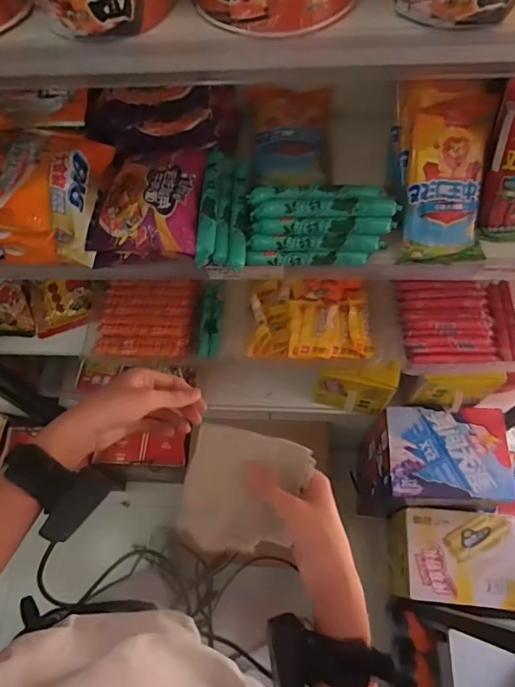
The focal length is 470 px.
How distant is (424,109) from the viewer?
0.593 meters

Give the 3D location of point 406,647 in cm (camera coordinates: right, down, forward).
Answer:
(38.9, 79.3, 122.9)

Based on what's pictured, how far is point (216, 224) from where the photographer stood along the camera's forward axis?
0.612 metres

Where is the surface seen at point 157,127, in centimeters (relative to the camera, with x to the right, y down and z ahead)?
(-13.6, -29.4, 64.2)

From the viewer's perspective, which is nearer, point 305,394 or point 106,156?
point 106,156

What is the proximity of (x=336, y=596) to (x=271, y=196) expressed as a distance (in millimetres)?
455

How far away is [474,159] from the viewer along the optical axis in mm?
595

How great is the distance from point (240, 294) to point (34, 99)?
45.1 cm

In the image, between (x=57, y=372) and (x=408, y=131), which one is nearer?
(x=408, y=131)

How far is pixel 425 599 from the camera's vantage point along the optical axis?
1071 mm

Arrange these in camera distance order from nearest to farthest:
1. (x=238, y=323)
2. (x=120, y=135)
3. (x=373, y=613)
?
1. (x=120, y=135)
2. (x=238, y=323)
3. (x=373, y=613)

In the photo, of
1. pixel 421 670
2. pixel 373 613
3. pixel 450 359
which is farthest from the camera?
pixel 373 613

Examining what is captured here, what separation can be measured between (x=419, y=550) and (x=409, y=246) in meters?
0.829

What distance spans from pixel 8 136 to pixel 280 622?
0.663 metres

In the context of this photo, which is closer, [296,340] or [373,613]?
[296,340]

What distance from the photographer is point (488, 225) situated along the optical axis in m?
0.637

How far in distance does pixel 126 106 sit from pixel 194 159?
11.0cm

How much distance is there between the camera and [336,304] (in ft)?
2.889

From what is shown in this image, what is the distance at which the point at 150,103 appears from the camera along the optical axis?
24.20 inches

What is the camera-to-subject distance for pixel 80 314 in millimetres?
964

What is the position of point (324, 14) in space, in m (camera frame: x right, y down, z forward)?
(0.056, -0.273, 0.391)

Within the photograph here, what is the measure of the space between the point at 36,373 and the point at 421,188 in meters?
0.952

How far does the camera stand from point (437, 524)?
115.1 cm
